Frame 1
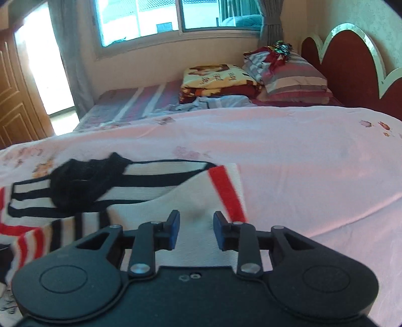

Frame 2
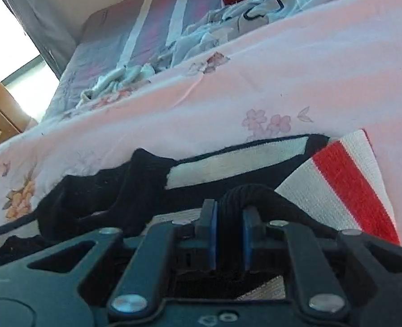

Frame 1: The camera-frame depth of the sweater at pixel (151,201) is 7.7 inches.
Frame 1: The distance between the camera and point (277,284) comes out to 1.8 inches.
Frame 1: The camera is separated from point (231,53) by 55.1 inches.
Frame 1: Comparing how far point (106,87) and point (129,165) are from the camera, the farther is point (106,87).
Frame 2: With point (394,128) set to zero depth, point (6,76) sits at 115.6 inches.
